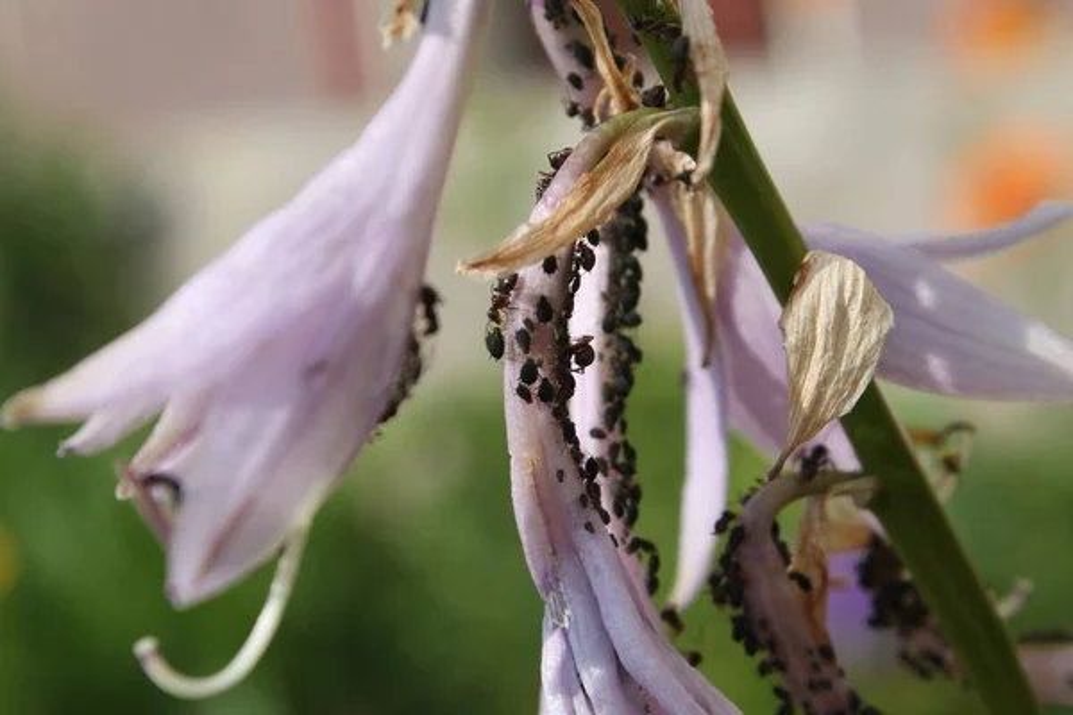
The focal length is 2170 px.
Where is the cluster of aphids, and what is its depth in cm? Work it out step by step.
Location: (623, 358)
Opposite edges: (623, 204), (651, 590)
Size in pixels = sqrt((651 - 623)^2 + (590 - 204)^2) = 387 px
Real size: about 3.1 cm
Distance = focal length * real size / size in pixels = 2170 * 3.1 / 387 = 17.4 cm
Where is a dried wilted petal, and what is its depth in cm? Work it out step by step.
Location: (585, 190)
Opposite edges: (478, 277), (691, 109)
Size in pixels = sqrt((691 - 478)^2 + (277 - 109)^2) = 271 px
Real size: about 1.8 cm
Distance = focal length * real size / size in pixels = 2170 * 1.8 / 271 = 14.4 cm
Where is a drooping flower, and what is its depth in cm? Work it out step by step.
Location: (578, 515)
Opposite edges: (551, 183), (621, 708)
Size in pixels = sqrt((621 - 551)^2 + (708 - 183)^2) = 530 px
Real size: about 3.7 cm
Distance = focal length * real size / size in pixels = 2170 * 3.7 / 530 = 15.1 cm
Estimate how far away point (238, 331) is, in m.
0.155
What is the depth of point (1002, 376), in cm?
17.3
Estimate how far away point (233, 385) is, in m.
0.155
